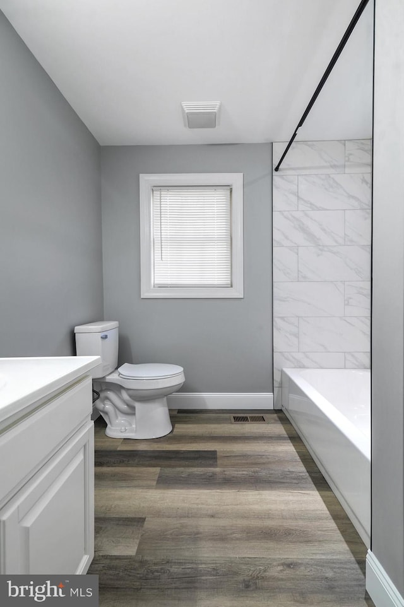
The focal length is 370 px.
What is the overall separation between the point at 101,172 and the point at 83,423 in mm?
2608

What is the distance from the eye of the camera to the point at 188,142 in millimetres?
3189

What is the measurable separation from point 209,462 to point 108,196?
2.34 metres

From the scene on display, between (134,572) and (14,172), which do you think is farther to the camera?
(14,172)

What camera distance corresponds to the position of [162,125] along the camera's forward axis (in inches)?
113

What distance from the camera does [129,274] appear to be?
10.8ft

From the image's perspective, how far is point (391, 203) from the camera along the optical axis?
115 cm

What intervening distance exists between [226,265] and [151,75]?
5.22ft

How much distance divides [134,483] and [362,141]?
125 inches

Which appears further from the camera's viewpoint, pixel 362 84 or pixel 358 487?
pixel 362 84

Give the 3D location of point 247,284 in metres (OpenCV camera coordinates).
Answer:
(0.40, -0.17, 3.26)

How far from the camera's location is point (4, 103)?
1713 mm

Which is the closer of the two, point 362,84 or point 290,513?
point 290,513

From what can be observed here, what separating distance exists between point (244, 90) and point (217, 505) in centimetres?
244

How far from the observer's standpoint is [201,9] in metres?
1.70

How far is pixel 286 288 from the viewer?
3232 millimetres

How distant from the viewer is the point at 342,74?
2.20m

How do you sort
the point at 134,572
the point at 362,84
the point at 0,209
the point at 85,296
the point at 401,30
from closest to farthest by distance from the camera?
the point at 401,30 → the point at 134,572 → the point at 0,209 → the point at 362,84 → the point at 85,296

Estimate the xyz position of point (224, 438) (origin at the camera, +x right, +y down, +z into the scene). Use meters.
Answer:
(0.16, 0.97, 2.64)

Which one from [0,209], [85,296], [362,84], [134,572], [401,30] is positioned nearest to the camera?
[401,30]

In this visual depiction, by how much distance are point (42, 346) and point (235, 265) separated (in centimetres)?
175

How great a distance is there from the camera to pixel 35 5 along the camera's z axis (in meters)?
1.68

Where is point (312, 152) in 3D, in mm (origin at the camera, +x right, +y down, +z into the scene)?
(962, -1321, 3205)
